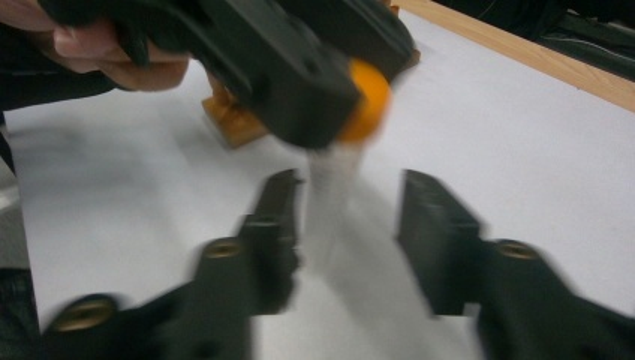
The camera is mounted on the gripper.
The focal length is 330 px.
Pixel x=562, y=71 or pixel x=321, y=305, farther from camera? Answer in a sentence.
Answer: Pixel x=562, y=71 is the farther one.
Tell me if pixel x=590, y=173 is farther away than pixel x=584, y=69. Return a boolean.
Answer: false
If I'm looking through this camera, how far away is pixel x=358, y=297? Tell me briefly.
Answer: Estimated at 20.7 cm.
Less than 42 cm between the lens and pixel x=595, y=120? Return a boolean.
Answer: true
What is the true 3D distance from pixel x=321, y=305 to pixel x=590, y=173? Tell me briefly.
Answer: approx 24.7 cm
Determine whether pixel x=364, y=264 is positioned at a distance of less than 10 cm from the camera. Return a boolean.
Answer: false
Based on this photo, what's the distance between pixel x=595, y=120 and pixel x=364, y=264? Tell me briefly.
Answer: About 27.2 cm apart.
